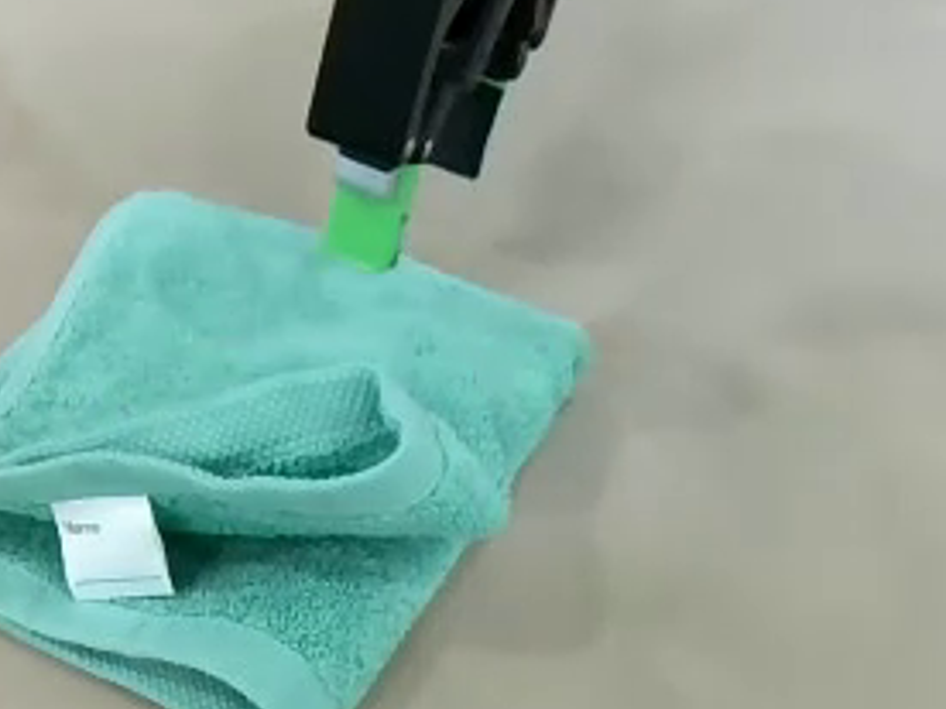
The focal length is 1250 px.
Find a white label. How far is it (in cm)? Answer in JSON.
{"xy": [111, 536], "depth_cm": 34.9}
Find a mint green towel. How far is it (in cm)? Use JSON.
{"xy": [323, 423], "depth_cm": 37.8}
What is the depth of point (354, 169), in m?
0.338
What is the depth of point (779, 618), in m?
0.366
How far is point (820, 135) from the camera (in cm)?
53.4
